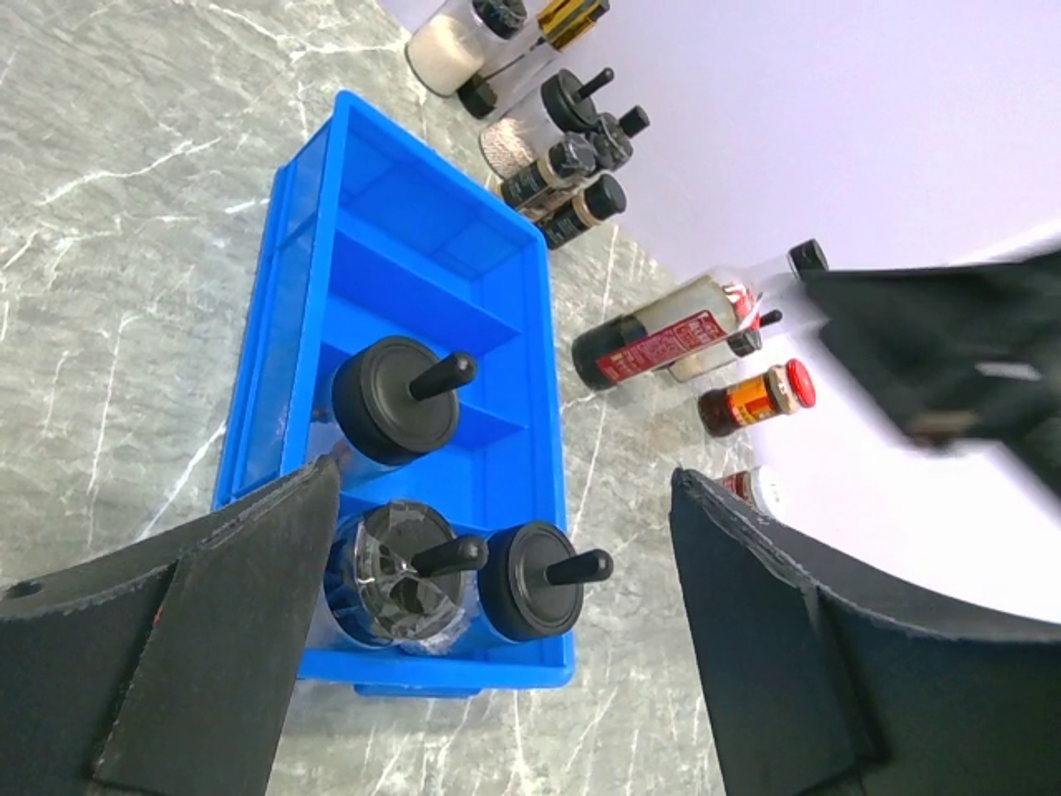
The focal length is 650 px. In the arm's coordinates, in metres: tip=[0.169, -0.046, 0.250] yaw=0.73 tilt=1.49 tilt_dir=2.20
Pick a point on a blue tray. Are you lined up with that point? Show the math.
Blue tray: pixel (370, 194)
Going straight down, the gripper lands at: (103, 629)
Offset right in the picture ≈ 0.066 m
Offset up in the picture ≈ 0.320 m
Picture right, in the arm's axes = (cos(yaw), sin(yaw)) = (cos(0.73), sin(0.73)) = (0.745, 0.667)
Picture up, in the arm's axes = (-sin(yaw), cos(yaw)) = (-0.667, 0.745)
Move = offset right × picture right + offset up × picture up = 0.066 × (0.745, 0.667) + 0.320 × (-0.667, 0.745) = (-0.164, 0.282) m
Target = tip + move = (0.169, -0.046) + (-0.164, 0.282) = (0.005, 0.236) m
Length of the move = √((-0.164)² + 0.282²) = 0.326 m
Lined up (within 0.02 m)? 0.326 ≥ 0.02, so no
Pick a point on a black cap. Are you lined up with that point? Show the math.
Black cap: pixel (532, 579)
Going straight down, the gripper lands at: (103, 629)
Offset right in the picture ≈ 0.158 m
Offset up in the picture ≈ 0.039 m
Picture right, in the arm's axes = (cos(yaw), sin(yaw)) = (cos(0.73), sin(0.73)) = (0.745, 0.667)
Picture up, in the arm's axes = (-sin(yaw), cos(yaw)) = (-0.667, 0.745)
Move = offset right × picture right + offset up × picture up = 0.158 × (0.745, 0.667) + 0.039 × (-0.667, 0.745) = (0.092, 0.134) m
Target = tip + move = (0.169, -0.046) + (0.092, 0.134) = (0.261, 0.088) m
Length of the move = √(0.092² + 0.134²) = 0.163 m
Lined up (within 0.02 m)? 0.163 ≥ 0.02, so no
